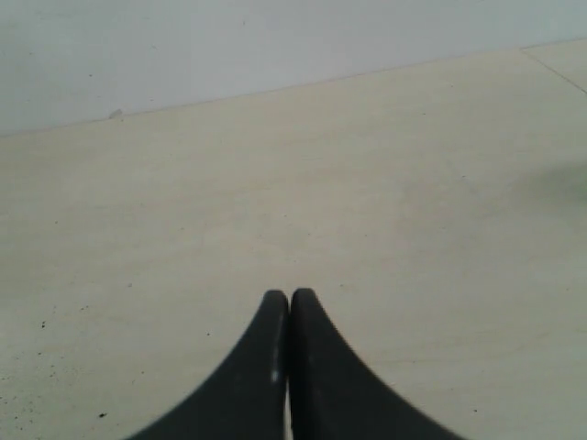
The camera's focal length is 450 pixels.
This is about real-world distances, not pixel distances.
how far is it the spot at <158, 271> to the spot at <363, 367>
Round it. about 13 inches
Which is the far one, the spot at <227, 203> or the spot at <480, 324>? the spot at <227, 203>
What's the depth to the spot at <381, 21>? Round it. about 24 inches
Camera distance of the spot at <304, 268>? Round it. about 14 inches
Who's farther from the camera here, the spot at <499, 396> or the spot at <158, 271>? the spot at <158, 271>
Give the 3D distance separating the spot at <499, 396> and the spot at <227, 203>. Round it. about 11 inches
